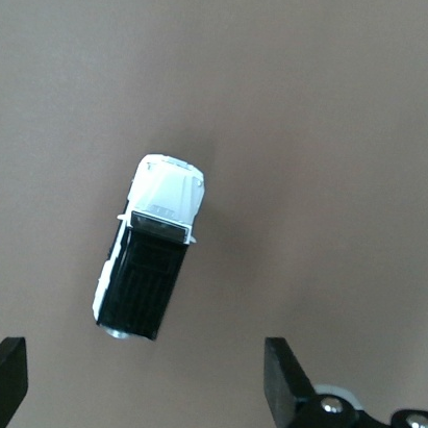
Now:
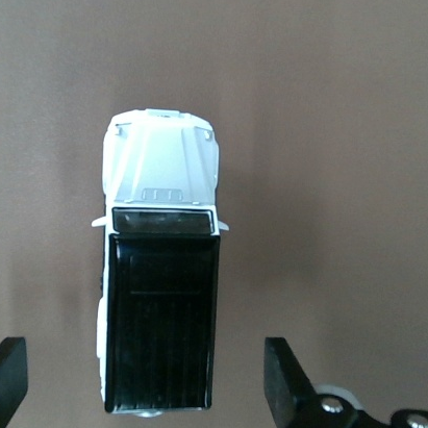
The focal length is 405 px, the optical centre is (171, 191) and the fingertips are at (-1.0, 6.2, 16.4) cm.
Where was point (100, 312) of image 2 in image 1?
[105, 267]
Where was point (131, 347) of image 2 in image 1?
[121, 292]
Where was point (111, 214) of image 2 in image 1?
[131, 214]
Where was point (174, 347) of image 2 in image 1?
[145, 299]
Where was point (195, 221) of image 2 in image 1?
[176, 232]
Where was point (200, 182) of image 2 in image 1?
[186, 210]
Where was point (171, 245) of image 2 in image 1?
[159, 242]
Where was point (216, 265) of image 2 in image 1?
[181, 260]
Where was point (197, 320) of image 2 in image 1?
[162, 288]
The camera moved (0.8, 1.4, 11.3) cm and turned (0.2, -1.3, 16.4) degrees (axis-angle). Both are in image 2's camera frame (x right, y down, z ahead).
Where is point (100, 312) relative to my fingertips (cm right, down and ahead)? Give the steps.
Match in image 1: (105, 267)
Lens distortion: small
Without the rotation = (105, 267) rotated by (-0.2, 1.3, -16.4) degrees = (138, 282)
Disparity in x = 138 - 100 = 38 px
Pixels from centre = 138 - 171 = -33 px
Depth = (focal length * move right - pixels from centre * move ahead) / disparity = (405 * 0.8 - (-33) * 11.3) / 38 = (324 - (-372.9)) / 38 = 696.9 / 38 = 18.3 cm
Right of the camera = (x - centre x) * depth / focal length = (100 - 171) * 18.3 / 405 = -3.2 cm
Down from the camera = (y - centre y) * depth / focal length = (312 - 191) * 18.3 / 405 = 5.5 cm
From the fingertips = (right, down, depth) - fingertips = (-3.2, 5.5, 18.3) - (-1.0, 6.2, 16.4) = (-2.2, -0.7, 1.9) cm
Would the fingertips close on that exact spot? no
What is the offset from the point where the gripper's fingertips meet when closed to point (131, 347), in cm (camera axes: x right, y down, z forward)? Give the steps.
Match in image 1: (121, 292)
Lens distortion: small
Without the rotation = (121, 292) rotated by (-0.2, 1.3, -16.4) degrees = (161, 302)
Disparity in y = 302 - 347 = -45 px
Pixels from centre = 302 - 191 = 111 px
Depth = (focal length * move down - pixels from centre * move ahead) / disparity = (405 * 1.4 - 111 * 11.3) / (-45) = (567 - 1254.3) / (-45) = -687.3 / (-45) = 15.3 cm
Right of the camera = (x - centre x) * depth / focal length = (131 - 171) * 15.3 / 405 = -1.5 cm
Down from the camera = (y - centre y) * depth / focal length = (347 - 191) * 15.3 / 405 = 5.9 cm
From the fingertips = (right, down, depth) - fingertips = (-1.5, 5.9, 15.3) - (-1.0, 6.2, 16.4) = (-0.5, -0.3, -1.1) cm
Would the fingertips close on that exact spot? yes
